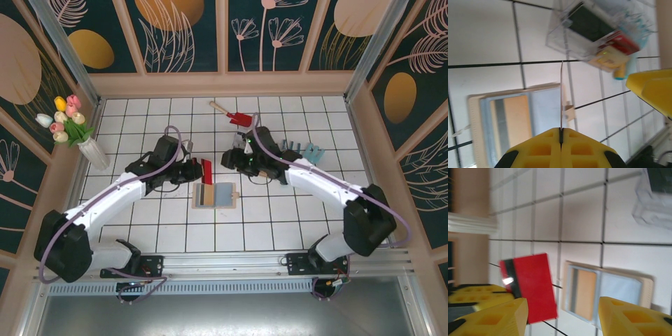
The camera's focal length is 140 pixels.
depth of point (522, 204)
A: 800 mm
B: 399 mm
C: 199 mm
B
the depth at point (647, 284)?
A: 114 mm
B: 314 mm
C: 69 mm
D: 189 mm
D
Camera-to-holder at (605, 290) range?
A: 222 mm
B: 113 mm
A
From the camera, how far is the red card at (530, 287)?
A: 156 mm
B: 87 mm
A
Which is farther from the spot the photo was taken from, point (550, 232) or point (617, 220)?
A: point (550, 232)
B: point (617, 220)
A
